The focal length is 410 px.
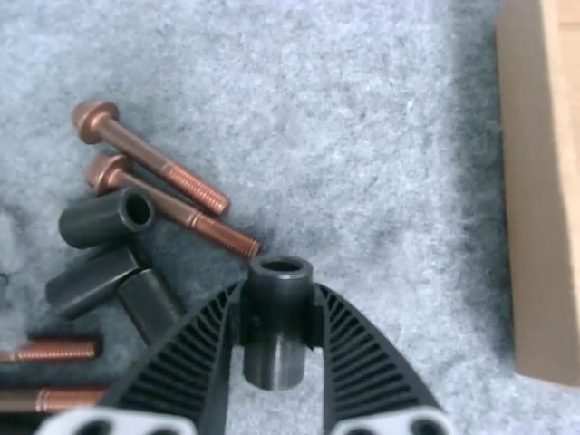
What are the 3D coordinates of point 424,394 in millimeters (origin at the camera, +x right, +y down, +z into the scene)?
(25, 35, 82)

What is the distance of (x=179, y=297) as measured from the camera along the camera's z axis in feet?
0.499

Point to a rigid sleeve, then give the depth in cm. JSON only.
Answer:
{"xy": [276, 317], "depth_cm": 11.4}

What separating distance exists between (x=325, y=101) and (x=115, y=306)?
118 millimetres

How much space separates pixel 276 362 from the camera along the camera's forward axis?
0.382ft

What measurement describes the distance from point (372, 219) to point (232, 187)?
5.8 cm

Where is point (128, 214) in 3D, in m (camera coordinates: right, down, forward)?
(-0.062, -0.001, 0.147)

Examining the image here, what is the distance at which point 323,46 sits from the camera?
183 millimetres

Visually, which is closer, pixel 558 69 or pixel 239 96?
pixel 558 69

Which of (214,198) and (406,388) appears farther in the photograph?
(214,198)

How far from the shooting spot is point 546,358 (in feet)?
0.403

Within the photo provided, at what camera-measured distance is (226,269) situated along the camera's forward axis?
0.517ft

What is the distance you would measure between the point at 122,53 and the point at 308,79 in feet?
0.279

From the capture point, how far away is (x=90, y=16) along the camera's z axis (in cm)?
19.2

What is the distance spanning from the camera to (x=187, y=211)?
15.7 cm

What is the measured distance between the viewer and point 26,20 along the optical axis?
0.193 m

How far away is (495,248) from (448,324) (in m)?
0.035
